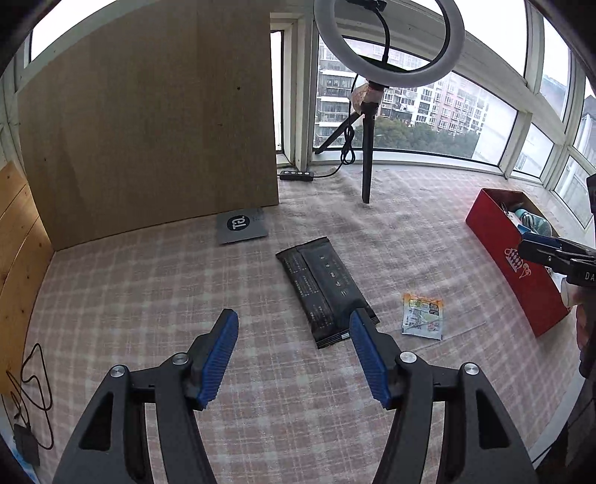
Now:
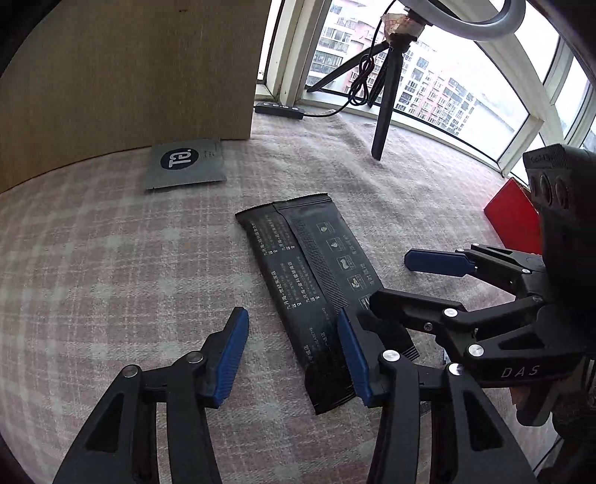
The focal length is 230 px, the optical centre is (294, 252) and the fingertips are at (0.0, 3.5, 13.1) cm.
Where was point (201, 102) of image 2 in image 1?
[243, 181]
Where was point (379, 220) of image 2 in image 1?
[361, 247]
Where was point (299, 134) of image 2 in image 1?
[311, 194]
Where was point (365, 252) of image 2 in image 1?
[349, 268]
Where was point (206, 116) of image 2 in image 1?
[248, 190]
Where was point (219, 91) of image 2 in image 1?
[252, 172]
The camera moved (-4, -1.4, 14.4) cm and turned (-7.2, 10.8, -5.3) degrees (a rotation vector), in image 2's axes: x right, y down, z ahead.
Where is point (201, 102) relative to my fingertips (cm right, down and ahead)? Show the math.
Same point in image 1: (243, 181)
Lens distortion: too large to triangulate
Depth by eye ~ 18.0 cm
Right of the camera ~ -9.3 cm
Down from the camera ~ -15.1 cm
Offset = (right, down, depth) - fingertips = (-9.3, -15.1, 18.0) - (0.0, 3.5, 13.1) = (-9.3, -18.6, 4.9) cm
Between the fingers? no
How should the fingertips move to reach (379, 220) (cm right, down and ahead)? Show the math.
Same point in image 1: (361, 247)
Lens distortion: small
Without the rotation = (361, 247) rotated by (7.2, -10.8, 5.3) degrees = (318, 223)
Shift in x = 318 - 379 = -61 px
Pixels from centre = 318 - 294 = 24 px
Depth = (focal length * move right - pixels from centre * move ahead) / shift = (230 * (-4) - 24 * 14.4) / (-61) = (-920 - 345.6) / (-61) = -1265.6 / (-61) = 20.7 cm
Right of the camera ~ 8.1 cm
Down from the camera ~ -3.1 cm
Offset = (right, down, depth) - fingertips = (8.1, -3.1, 20.7) - (0.0, 3.5, 13.1) = (8.1, -6.6, 7.6) cm
Between the fingers? no
